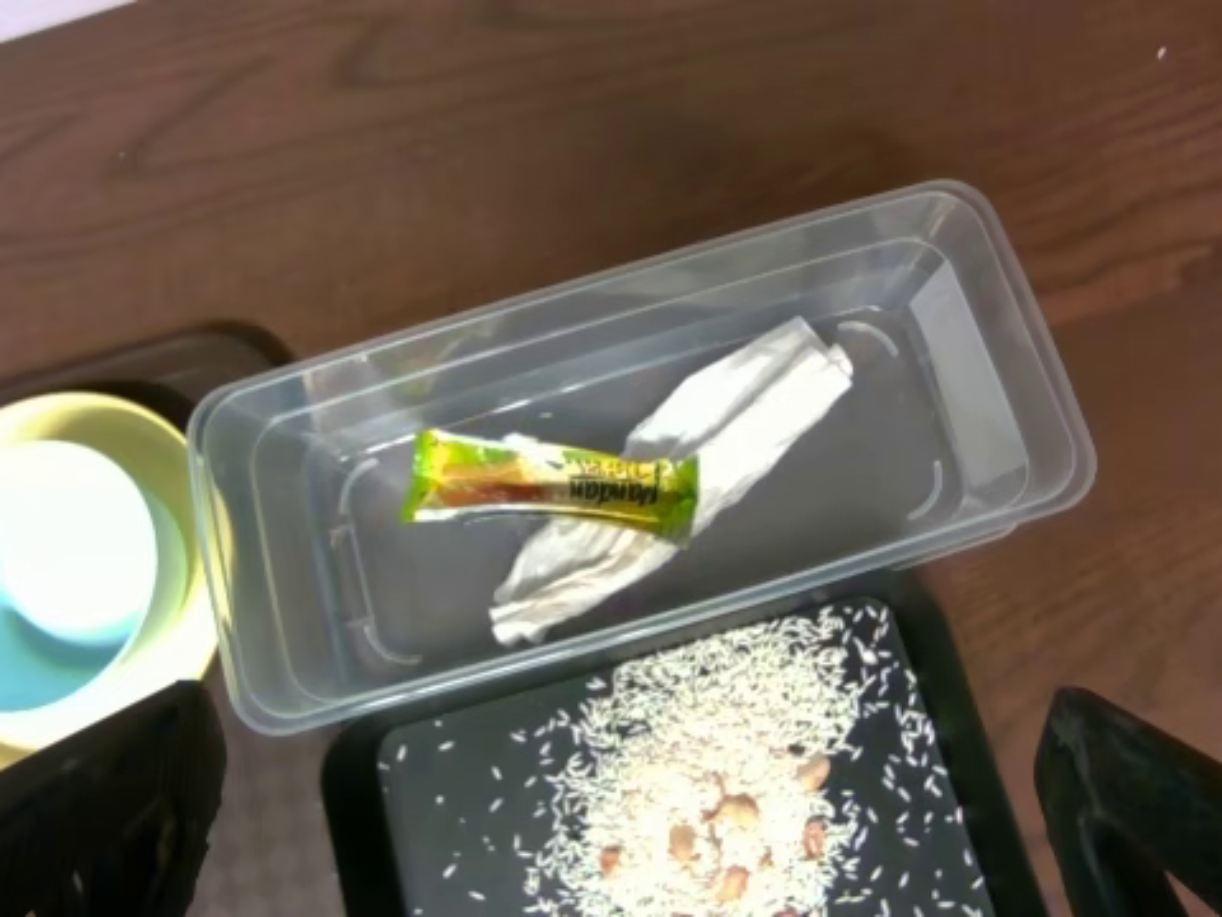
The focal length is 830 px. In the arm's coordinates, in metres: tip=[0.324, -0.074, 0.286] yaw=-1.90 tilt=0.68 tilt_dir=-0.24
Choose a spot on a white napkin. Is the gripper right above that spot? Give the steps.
White napkin: pixel (742, 408)
Spot straight below the gripper: (669, 685)
Gap right in the image ≈ 0.035 m
Gap up in the image ≈ 0.123 m
Image right, in the arm's axes = (cos(yaw), sin(yaw)) = (cos(-1.90), sin(-1.90)) = (-0.323, -0.946)
Image up, in the arm's axes = (-sin(yaw), cos(yaw)) = (0.946, -0.323)
Move = gap right × image right + gap up × image up = 0.035 × (-0.323, -0.946) + 0.123 × (0.946, -0.323) = (0.105, -0.073) m
New position = tip + move = (0.324, -0.074) + (0.105, -0.073) = (0.429, -0.147) m
Length of the move = √(0.105² + (-0.073)²) = 0.128 m
Lined up (within 0.02 m)? 0.128 ≥ 0.02, so no
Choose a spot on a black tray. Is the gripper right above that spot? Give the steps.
Black tray: pixel (367, 839)
Spot straight below the gripper: (669, 685)
Gap right in the image ≈ -0.135 m
Gap up in the image ≈ -0.068 m
Image right, in the arm's axes = (cos(yaw), sin(yaw)) = (cos(-1.90), sin(-1.90)) = (-0.323, -0.946)
Image up, in the arm's axes = (-sin(yaw), cos(yaw)) = (0.946, -0.323)
Move = gap right × image right + gap up × image up = -0.135 × (-0.323, -0.946) + (-0.068) × (0.946, -0.323) = (-0.021, 0.150) m
New position = tip + move = (0.324, -0.074) + (-0.021, 0.150) = (0.303, 0.076) m
Length of the move = √((-0.021)² + 0.150²) = 0.151 m
Lined up (within 0.02 m)? 0.151 ≥ 0.02, so no
